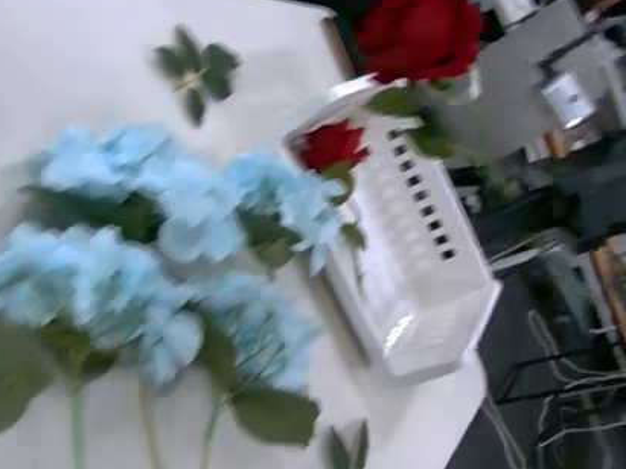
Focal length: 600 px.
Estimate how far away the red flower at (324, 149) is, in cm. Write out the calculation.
Real span ≈ 7.9 cm
Opposite edges: (299, 155), (360, 141)
Span in the image = sqrt((360 - 299)^2 + (155 - 141)^2) = 63 px
Depth = focal length * real span / span in the image = 600 * 7.9 / 63 = 75.2 cm
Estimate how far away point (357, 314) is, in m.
0.733
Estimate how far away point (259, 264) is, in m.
0.667
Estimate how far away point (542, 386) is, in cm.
346.5
